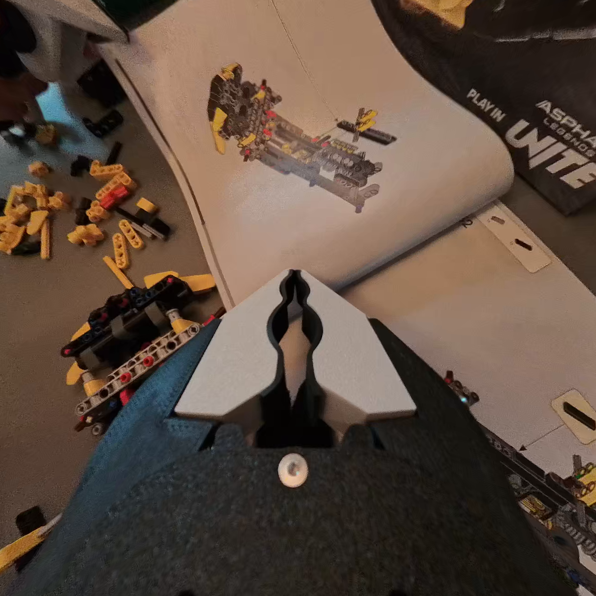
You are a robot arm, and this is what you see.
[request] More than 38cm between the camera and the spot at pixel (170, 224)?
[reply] Nope.
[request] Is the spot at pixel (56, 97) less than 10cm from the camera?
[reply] Nope.
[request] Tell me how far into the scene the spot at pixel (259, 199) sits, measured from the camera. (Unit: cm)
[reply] Roughly 18.4cm from the viewpoint.
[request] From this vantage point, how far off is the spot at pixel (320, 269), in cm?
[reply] That's 15.7cm.
